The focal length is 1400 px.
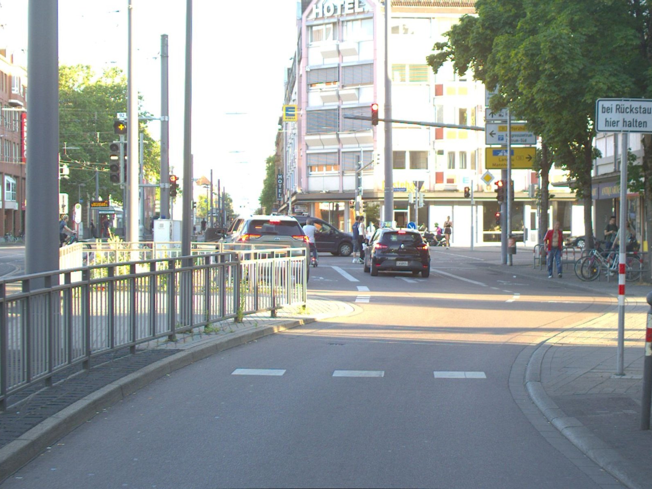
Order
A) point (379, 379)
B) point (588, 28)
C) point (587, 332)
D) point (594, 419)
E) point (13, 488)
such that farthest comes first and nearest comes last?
point (588, 28)
point (587, 332)
point (379, 379)
point (594, 419)
point (13, 488)

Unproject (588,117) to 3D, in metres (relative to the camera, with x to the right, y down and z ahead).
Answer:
(7.02, -3.39, 37.40)

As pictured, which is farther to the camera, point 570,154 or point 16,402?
point 570,154

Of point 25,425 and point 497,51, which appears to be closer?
point 25,425

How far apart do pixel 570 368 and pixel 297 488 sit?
698 cm

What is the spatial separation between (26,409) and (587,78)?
76.9ft

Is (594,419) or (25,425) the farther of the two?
(594,419)

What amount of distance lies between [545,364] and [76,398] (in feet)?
19.6

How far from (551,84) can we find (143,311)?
21.4 m

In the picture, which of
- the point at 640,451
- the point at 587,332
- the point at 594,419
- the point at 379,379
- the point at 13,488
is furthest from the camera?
the point at 587,332

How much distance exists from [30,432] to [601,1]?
26067mm

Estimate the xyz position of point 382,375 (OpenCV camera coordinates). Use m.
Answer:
(0.57, 1.32, 14.11)

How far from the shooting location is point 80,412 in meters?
10.5

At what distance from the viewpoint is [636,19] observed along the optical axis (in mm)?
33587

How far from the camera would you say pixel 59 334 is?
11.5m

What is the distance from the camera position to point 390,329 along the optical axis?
19.8 m

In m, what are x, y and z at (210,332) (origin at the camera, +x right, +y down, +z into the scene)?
(-1.44, 1.09, 17.38)

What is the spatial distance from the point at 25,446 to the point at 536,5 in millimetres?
31302

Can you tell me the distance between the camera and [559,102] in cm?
3270

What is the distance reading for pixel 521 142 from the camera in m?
52.7

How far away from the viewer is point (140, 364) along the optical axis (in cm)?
1399

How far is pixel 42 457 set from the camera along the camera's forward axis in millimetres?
8824

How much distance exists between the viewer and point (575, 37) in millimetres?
31074
